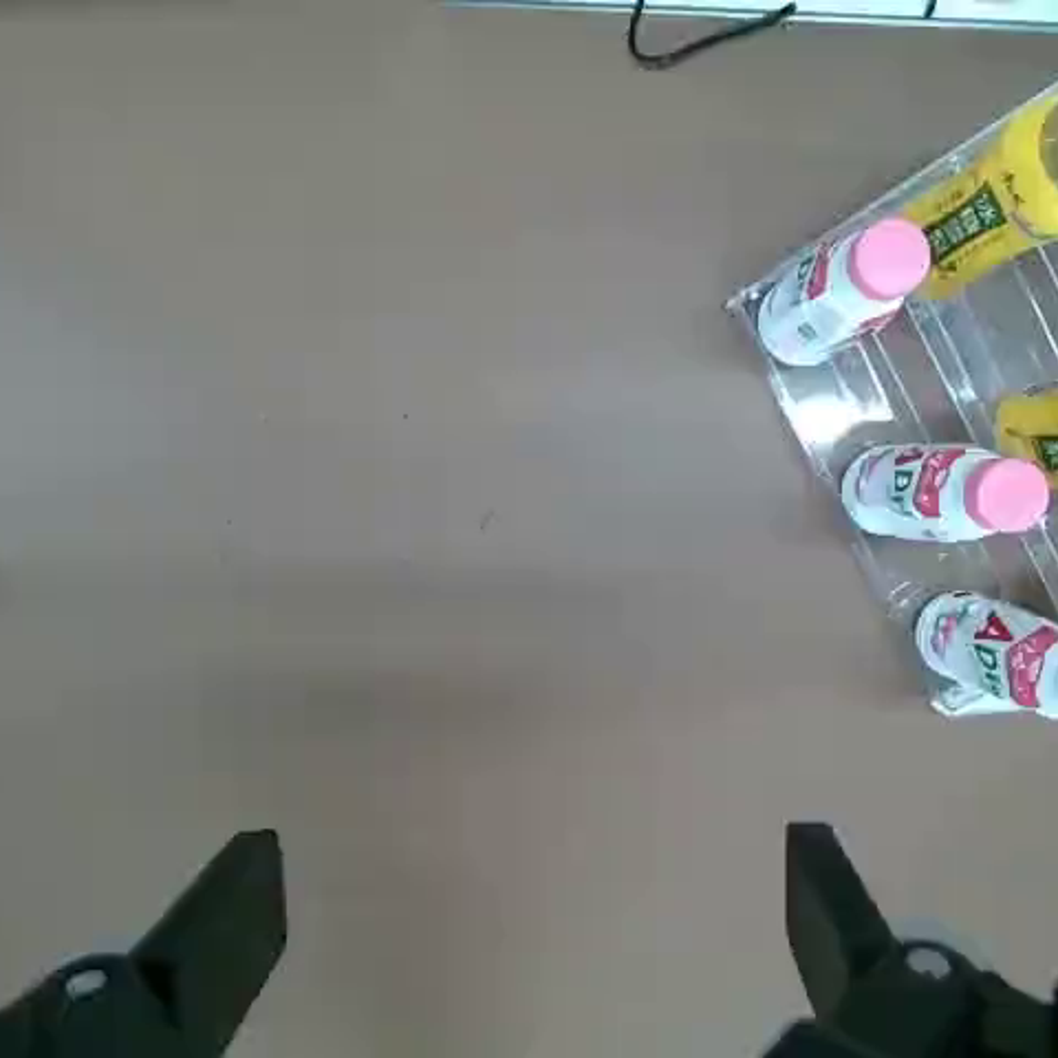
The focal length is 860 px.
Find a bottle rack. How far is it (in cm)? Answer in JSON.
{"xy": [918, 375], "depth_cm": 63.1}
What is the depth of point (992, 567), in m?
0.643
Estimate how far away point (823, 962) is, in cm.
11.4
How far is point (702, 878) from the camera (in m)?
0.660
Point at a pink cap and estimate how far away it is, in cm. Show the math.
Location: (887, 265)
Edge pixels: (851, 278), (926, 241)
Apparent span = sqrt((926 - 851)**2 + (278 - 241)**2) = 84 px
True span ~ 4.1 cm
Distance = focal length * true span / apparent span = 860 * 4.1 / 84 = 42.0 cm
